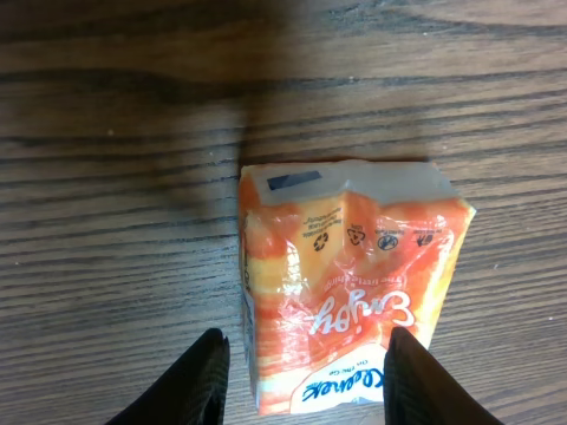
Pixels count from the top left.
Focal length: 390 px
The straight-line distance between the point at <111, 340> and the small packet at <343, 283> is 8.3 centimeters.
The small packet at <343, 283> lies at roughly 9.2 centimeters from the camera.
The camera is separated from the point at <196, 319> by 12.7 centimeters.
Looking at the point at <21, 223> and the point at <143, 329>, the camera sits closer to the point at <21, 223>.
